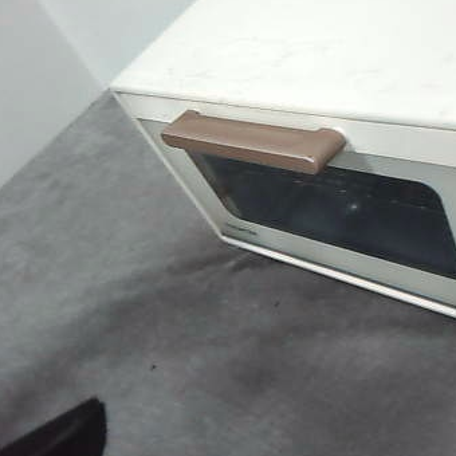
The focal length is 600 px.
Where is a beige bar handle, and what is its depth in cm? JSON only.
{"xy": [299, 150], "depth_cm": 32.5}
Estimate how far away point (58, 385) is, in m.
0.567
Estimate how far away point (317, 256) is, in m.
0.485
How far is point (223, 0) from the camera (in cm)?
45.6
